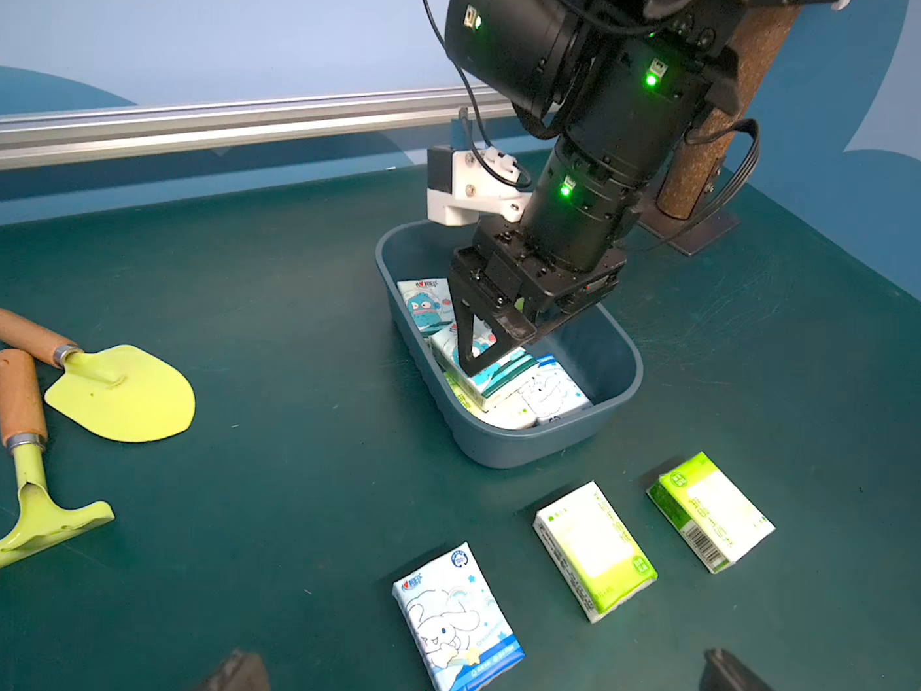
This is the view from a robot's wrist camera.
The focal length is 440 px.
Scanning the image from right to left, is the end lime pack at pixel (x=715, y=518) passed before the blue-white pack at pixel (x=462, y=633)? Format: JSON
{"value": "yes"}

If you covered the half of the photo that does show the end lime pack at pixel (x=715, y=518), which half would stay visible, left or right? Format: JSON
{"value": "left"}

If y counts upward from the bottom of the image, does min(y of the blue-white pack at pixel (x=462, y=633), y of the end lime pack at pixel (x=715, y=518)) equal the y of the blue-white pack at pixel (x=462, y=633)? Format: JSON
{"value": "yes"}

